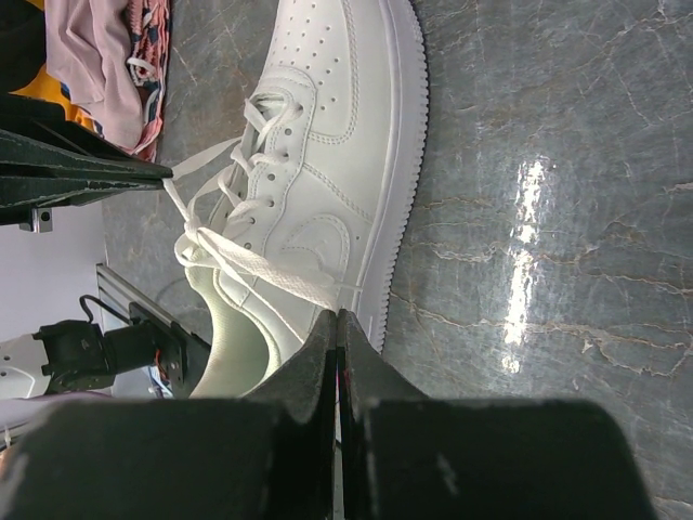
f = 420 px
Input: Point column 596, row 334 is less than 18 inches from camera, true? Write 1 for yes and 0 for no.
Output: 1
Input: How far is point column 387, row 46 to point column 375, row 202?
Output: 3.2 inches
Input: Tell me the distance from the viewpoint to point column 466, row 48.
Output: 8.7 inches
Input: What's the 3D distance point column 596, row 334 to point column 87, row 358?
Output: 22.0 inches
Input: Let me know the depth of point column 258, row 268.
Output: 7.8 inches
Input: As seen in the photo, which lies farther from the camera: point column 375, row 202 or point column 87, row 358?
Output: point column 87, row 358
